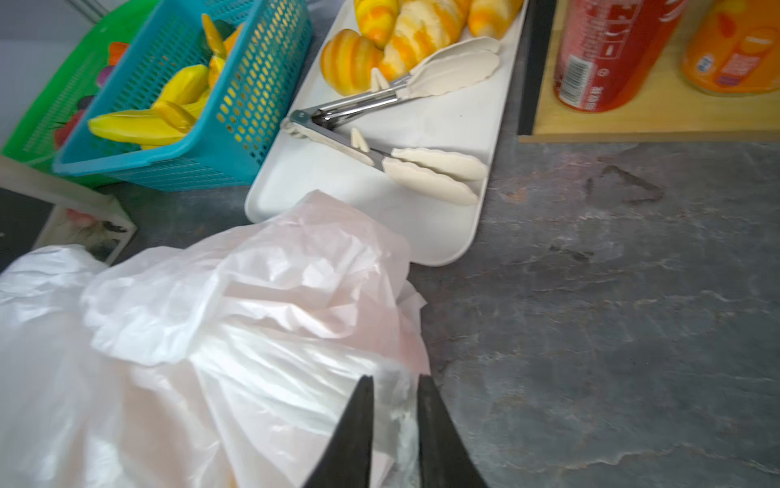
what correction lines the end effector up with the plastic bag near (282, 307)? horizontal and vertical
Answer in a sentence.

Lining the jaws up with the plastic bag near (282, 307) requires a translation of 4.4 cm left and 1.3 cm up.

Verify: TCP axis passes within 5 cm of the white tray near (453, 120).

No

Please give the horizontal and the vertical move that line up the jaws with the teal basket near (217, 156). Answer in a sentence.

The end effector points straight at the teal basket after shifting 18.1 cm left and 2.7 cm up.

